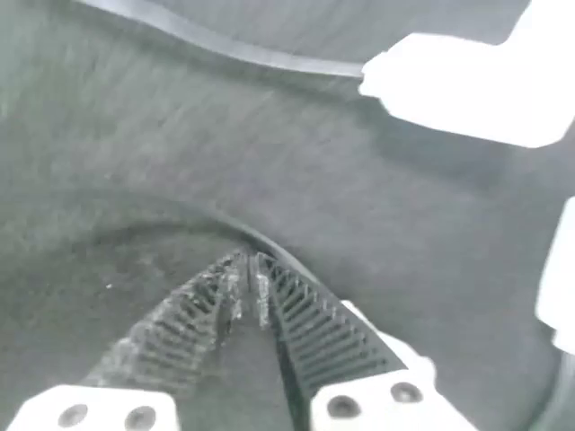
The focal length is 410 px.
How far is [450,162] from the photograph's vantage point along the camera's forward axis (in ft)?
0.48

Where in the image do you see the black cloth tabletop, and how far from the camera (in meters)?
[109,118], 0.138 meters

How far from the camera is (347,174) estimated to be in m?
0.15

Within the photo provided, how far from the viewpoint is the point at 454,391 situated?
16.3 cm

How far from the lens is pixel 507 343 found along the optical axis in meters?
0.16

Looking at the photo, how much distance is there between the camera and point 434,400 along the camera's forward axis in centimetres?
7.5

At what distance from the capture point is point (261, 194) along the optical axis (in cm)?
14.5

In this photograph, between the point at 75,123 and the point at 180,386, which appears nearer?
the point at 180,386

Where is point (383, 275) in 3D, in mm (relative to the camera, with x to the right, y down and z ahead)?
(38, 25, 153)

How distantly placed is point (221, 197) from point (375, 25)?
7.8cm

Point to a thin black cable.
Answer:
(264,242)

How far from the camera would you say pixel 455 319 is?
15.8 centimetres

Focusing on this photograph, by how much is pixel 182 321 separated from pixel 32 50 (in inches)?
4.05

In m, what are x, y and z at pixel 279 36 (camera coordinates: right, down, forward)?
(-0.001, -0.058, 0.137)

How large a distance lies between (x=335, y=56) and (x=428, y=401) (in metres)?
0.11

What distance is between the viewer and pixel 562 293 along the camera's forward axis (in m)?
0.15

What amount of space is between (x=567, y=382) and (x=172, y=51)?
19.8cm

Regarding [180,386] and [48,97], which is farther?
[48,97]
